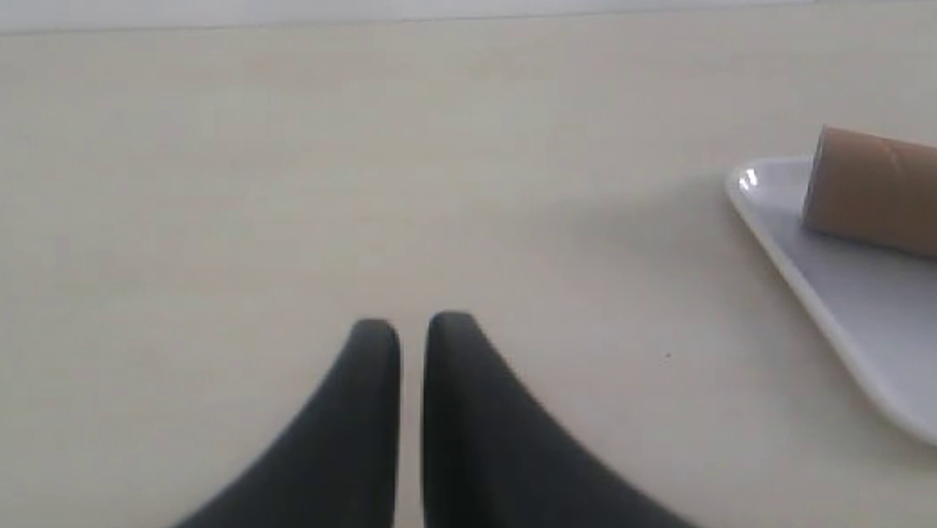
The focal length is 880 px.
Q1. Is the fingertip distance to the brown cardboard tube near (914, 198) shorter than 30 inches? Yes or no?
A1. yes

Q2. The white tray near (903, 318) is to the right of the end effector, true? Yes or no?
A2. yes

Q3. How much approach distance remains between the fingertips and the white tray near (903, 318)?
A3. 239 millimeters

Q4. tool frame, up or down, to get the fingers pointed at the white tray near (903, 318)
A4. down

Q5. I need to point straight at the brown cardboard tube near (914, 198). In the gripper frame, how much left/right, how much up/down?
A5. right: 223 millimeters and down: 74 millimeters

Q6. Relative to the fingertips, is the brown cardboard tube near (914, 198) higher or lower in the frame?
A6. higher

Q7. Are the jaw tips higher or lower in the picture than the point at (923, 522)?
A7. higher

